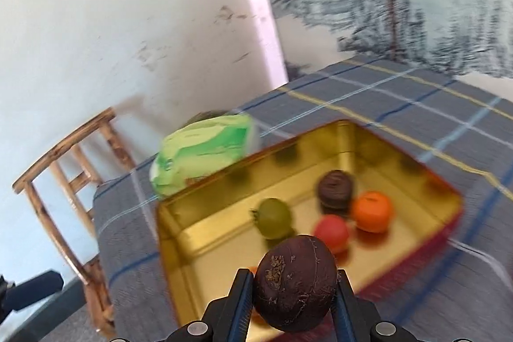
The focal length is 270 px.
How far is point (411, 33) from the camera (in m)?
0.557
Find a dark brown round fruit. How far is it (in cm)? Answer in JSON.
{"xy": [295, 289], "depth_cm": 10.1}
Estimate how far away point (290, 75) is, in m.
1.017
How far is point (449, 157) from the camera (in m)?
0.296
